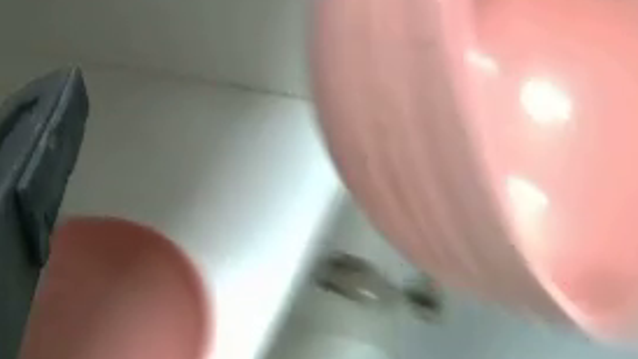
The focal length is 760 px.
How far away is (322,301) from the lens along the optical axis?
66.4cm

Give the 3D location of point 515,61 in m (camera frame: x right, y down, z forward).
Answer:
(0.065, -0.039, 0.250)

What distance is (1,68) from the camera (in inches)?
23.02

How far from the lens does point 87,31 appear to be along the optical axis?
0.53m

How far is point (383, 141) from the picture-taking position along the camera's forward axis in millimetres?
181

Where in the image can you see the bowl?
(518, 148)

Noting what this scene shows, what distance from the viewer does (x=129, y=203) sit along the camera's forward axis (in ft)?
1.62

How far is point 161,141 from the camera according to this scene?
21.14 inches

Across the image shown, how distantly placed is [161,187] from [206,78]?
0.08 m

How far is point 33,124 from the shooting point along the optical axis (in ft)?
0.37

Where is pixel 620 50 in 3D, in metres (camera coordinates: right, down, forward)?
(0.098, -0.042, 0.247)

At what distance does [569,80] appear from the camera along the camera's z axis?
247 mm
